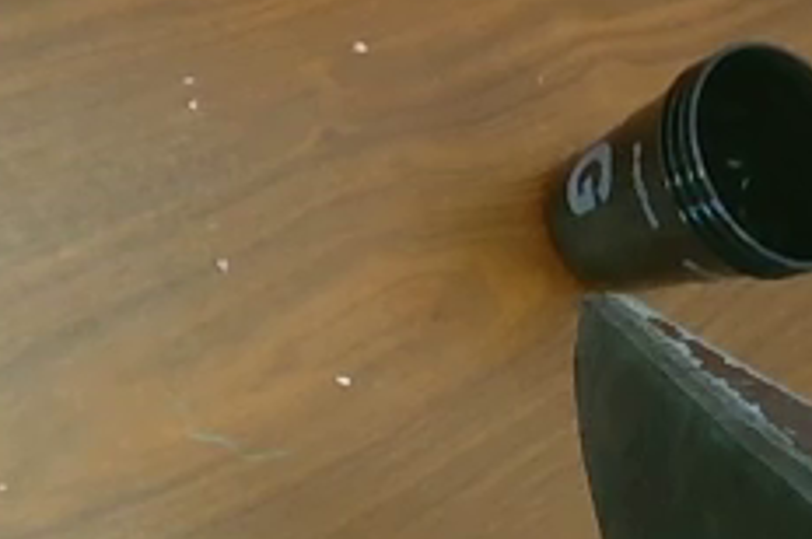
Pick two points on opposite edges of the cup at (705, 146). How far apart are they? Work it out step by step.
Actual size ~ 8.5 cm
Edges: (701, 59), (713, 279)
Size in the image = sqrt((713 - 701)**2 + (279 - 59)**2) = 220 px
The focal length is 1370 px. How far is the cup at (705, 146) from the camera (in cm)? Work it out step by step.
Distance from the camera = focal length * actual size / size in the image = 1370 * 8.5 / 220 = 52.9 cm
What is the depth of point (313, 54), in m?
0.568
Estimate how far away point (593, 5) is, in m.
0.643
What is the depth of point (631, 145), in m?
0.534
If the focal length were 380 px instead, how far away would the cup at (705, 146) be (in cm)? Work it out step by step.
Distance from the camera = focal length * actual size / size in the image = 380 * 8.5 / 220 = 14.7 cm
